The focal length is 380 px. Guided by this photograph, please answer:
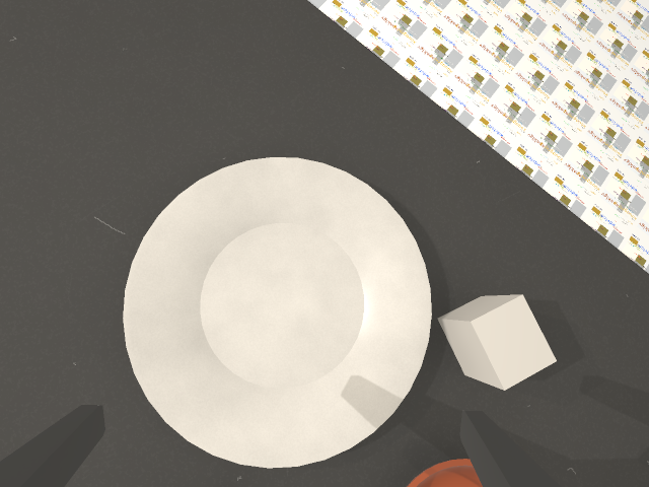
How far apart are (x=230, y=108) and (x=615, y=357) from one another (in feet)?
0.884

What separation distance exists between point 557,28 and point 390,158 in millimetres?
1503

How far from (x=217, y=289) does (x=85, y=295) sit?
6.8 cm

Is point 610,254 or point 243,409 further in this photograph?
point 610,254

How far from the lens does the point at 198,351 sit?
0.194 meters

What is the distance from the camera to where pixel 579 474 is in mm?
212

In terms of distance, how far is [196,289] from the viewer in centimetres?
20.0

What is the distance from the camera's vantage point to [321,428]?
19.0 cm

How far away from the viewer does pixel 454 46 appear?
1.267m

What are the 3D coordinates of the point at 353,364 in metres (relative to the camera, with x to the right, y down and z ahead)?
(0.015, 0.064, 0.202)

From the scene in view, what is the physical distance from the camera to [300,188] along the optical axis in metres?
0.208

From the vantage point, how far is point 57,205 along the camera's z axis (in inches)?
8.04

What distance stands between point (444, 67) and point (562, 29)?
1.534 feet

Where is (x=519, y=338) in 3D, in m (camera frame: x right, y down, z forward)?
(0.092, 0.045, 0.181)

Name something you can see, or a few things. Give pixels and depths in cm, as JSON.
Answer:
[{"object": "plate", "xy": [277, 312], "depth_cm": 20.4}, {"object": "block", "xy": [497, 340], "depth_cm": 17.9}]

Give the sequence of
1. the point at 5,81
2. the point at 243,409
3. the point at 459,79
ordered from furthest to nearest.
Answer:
1. the point at 459,79
2. the point at 5,81
3. the point at 243,409

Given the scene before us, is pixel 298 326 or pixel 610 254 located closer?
pixel 298 326

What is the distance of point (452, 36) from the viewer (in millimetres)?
1272
